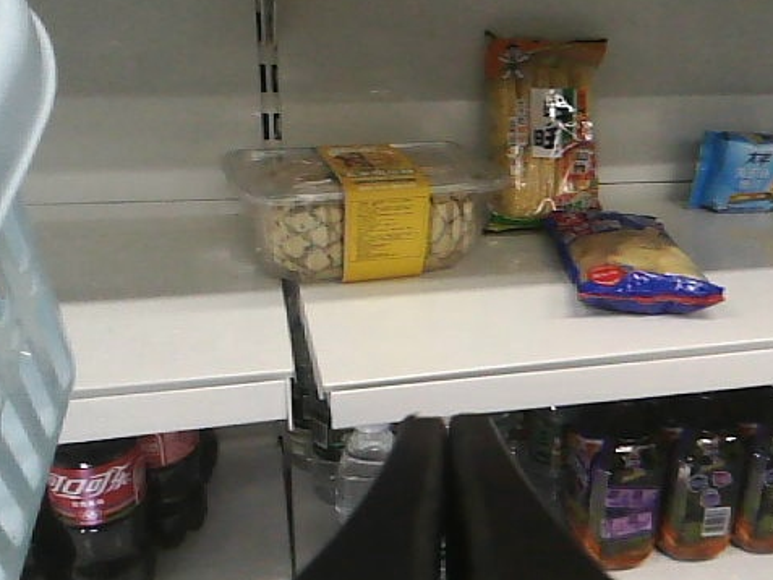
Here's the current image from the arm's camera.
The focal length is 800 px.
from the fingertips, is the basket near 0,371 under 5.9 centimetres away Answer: No.
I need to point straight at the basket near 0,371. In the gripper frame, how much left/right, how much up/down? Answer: 11.4 centimetres left, 2.6 centimetres down.
